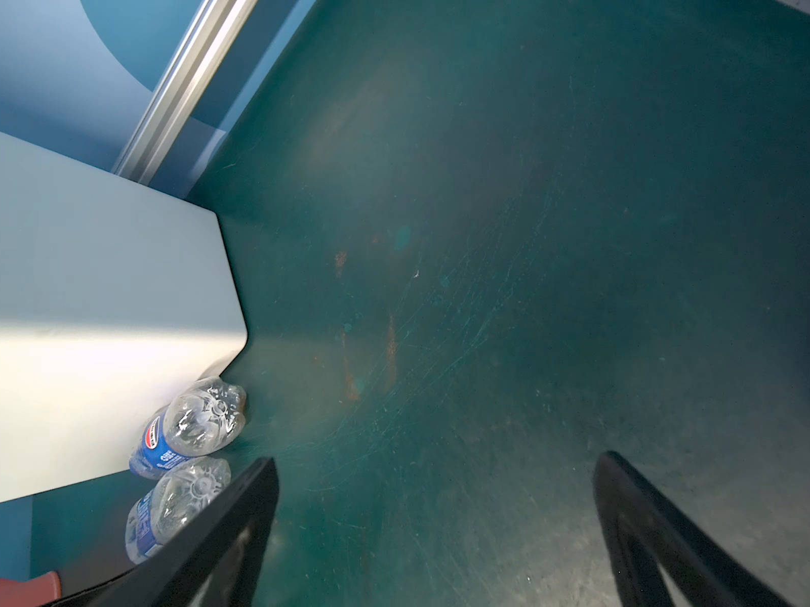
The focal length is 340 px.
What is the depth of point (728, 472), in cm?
15.2
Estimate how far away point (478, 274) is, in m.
0.234
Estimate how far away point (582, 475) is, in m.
0.181
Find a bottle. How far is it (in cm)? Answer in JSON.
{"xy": [191, 428], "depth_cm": 29.6}
